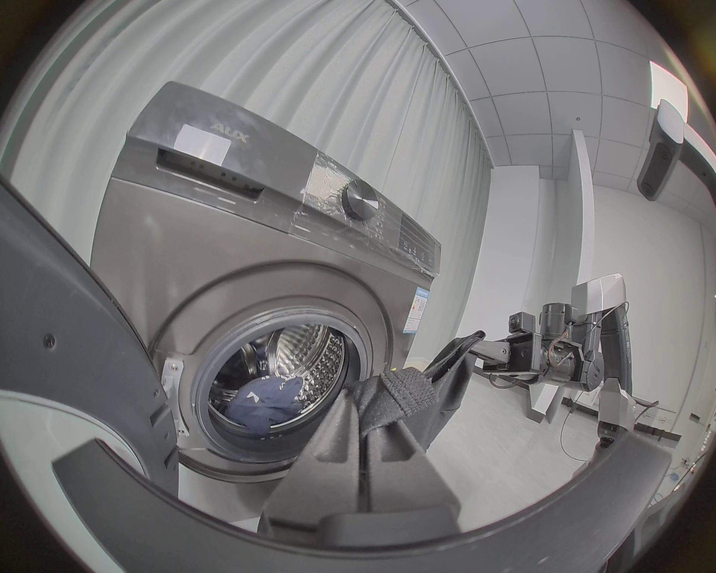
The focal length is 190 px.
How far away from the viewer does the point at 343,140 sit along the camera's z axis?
2.584 feet

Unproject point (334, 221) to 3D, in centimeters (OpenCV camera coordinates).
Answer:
(-3.2, -8.9, 26.0)

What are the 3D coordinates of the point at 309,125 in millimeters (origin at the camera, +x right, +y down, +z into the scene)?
(-206, -692, 674)

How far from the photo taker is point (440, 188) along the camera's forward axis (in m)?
1.328

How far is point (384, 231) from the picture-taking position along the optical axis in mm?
327

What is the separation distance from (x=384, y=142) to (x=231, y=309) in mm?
1138

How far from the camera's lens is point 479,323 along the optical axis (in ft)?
6.516

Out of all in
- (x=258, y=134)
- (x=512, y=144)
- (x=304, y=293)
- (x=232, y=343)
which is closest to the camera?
(x=258, y=134)

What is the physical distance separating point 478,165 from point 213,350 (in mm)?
2687

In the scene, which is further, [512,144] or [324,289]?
[512,144]

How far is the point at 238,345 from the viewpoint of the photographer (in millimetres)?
217

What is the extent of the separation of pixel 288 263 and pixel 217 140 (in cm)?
16.9

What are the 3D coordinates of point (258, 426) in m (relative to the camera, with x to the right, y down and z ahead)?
(-0.200, 0.287, 0.313)

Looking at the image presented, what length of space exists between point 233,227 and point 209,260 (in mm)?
45

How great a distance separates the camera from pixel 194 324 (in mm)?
184

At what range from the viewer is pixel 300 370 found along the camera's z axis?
1.782 ft

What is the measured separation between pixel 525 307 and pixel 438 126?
2024mm

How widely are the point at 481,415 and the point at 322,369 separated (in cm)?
144.1

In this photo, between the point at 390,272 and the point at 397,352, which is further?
the point at 397,352

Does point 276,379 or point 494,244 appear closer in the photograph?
point 276,379

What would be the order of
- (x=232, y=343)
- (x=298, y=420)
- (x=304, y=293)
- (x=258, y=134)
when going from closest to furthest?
1. (x=258, y=134)
2. (x=232, y=343)
3. (x=304, y=293)
4. (x=298, y=420)

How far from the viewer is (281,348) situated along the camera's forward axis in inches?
22.01

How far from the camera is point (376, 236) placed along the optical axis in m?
0.313
